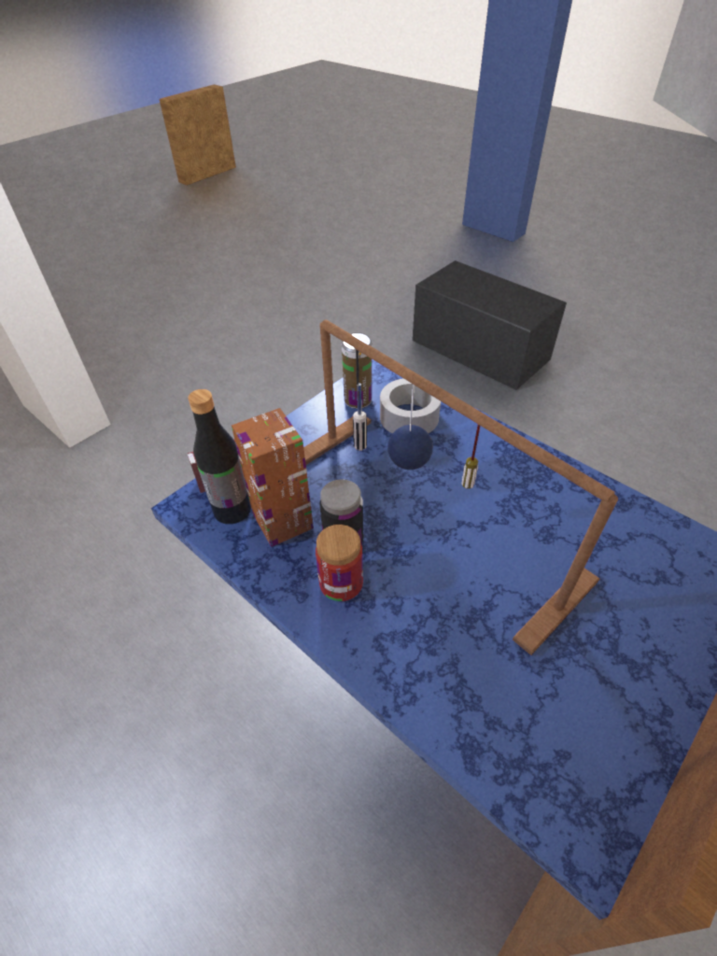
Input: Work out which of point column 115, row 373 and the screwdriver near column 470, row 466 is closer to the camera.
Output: The screwdriver near column 470, row 466
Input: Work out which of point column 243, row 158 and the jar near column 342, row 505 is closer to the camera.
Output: The jar near column 342, row 505
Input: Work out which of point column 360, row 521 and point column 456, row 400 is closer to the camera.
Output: Point column 456, row 400
